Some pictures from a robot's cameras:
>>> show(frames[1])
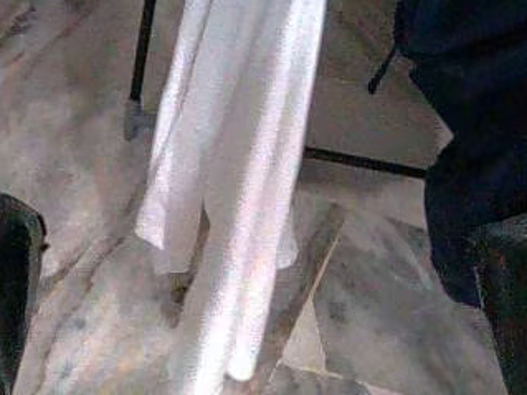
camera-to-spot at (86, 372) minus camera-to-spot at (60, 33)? -0.375 m
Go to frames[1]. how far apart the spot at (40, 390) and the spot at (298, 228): 0.456 m
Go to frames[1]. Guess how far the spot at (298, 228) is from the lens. 1.054 m
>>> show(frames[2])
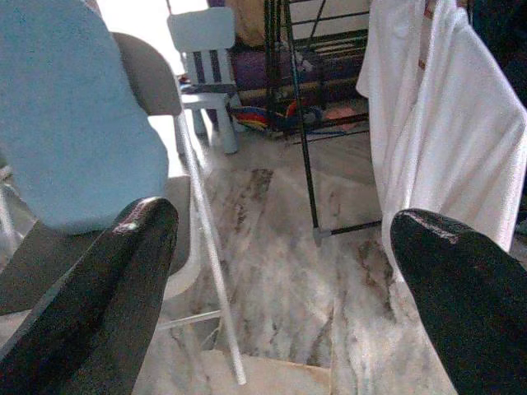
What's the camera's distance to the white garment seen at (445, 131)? 0.495 m
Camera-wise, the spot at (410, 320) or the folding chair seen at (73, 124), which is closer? The folding chair seen at (73, 124)
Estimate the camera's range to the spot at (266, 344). 0.889 m
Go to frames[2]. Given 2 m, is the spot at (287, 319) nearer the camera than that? Yes
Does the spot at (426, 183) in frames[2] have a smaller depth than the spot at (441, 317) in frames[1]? Yes
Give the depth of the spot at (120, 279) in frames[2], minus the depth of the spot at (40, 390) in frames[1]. -0.729 m
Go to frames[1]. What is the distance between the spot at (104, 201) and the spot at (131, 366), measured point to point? 0.266 m
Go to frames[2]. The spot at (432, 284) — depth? 0.081 m
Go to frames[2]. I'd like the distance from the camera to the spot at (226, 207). 1.362 m
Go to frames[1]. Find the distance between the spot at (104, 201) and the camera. 0.989 m
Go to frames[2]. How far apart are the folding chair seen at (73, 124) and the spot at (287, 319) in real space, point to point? 0.707 m
